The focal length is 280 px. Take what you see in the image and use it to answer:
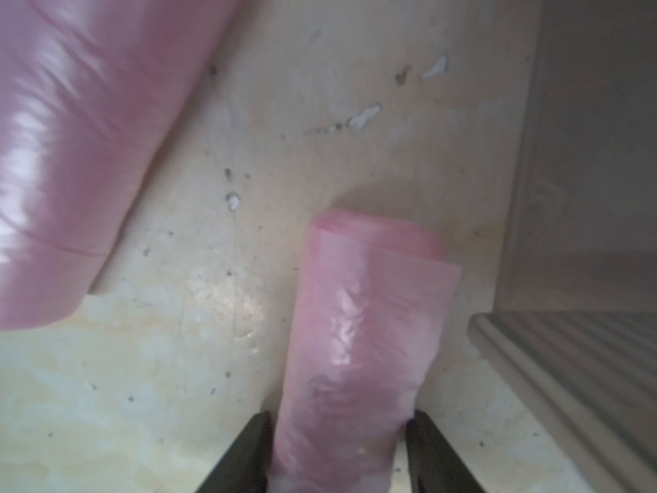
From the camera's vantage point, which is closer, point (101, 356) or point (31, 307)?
point (31, 307)

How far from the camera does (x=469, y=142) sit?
3.00 inches

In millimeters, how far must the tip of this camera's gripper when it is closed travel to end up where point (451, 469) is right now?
39

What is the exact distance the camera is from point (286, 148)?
8.0cm

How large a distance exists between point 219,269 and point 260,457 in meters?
0.05

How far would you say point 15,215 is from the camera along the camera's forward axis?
0.06 meters

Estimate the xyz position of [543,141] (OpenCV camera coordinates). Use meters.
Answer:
(0.060, -0.027, 0.075)

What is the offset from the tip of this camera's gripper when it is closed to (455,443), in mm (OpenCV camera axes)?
(40, 10, 0)

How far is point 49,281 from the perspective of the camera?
0.07 meters

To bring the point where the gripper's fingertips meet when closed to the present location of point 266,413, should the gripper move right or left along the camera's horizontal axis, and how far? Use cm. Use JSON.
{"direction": "left", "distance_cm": 2.6}

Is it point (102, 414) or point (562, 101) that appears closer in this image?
point (562, 101)

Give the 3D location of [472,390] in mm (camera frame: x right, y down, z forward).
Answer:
(49, 46, 89)

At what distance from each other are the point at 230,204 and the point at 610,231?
112 millimetres

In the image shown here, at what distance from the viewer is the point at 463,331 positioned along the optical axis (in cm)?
8.6

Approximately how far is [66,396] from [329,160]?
0.12m

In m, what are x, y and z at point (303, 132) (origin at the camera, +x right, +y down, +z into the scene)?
(-0.007, -0.029, 0.079)

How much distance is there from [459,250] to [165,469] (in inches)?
4.95

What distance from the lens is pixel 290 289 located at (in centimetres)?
8.7

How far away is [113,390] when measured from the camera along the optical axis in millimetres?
96

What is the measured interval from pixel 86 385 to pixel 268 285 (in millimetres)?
72

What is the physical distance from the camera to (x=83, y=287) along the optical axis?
3.10 inches

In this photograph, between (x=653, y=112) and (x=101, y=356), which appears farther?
(x=101, y=356)

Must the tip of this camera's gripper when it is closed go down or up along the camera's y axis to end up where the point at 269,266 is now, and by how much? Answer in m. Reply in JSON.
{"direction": "up", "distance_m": 0.049}

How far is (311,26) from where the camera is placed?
7.4cm

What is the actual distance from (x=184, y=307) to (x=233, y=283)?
18mm
